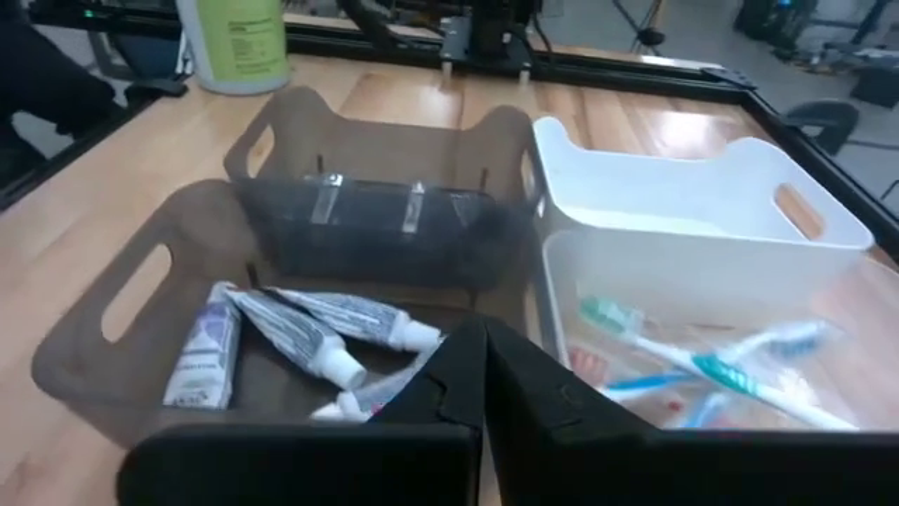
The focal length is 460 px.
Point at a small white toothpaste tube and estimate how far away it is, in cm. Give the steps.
Position in the image: (301, 336)
Edges: (284, 353), (309, 316)
Size in the image = √((309 − 284)² + (353 − 316)²) = 45 px
Real size ≈ 2.5 cm
Distance from the camera = focal length × real size ÷ size in the image = 460 × 2.5 ÷ 45 = 25.6 cm
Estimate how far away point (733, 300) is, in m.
0.29
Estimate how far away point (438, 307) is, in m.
0.31
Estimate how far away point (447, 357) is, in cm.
8.0
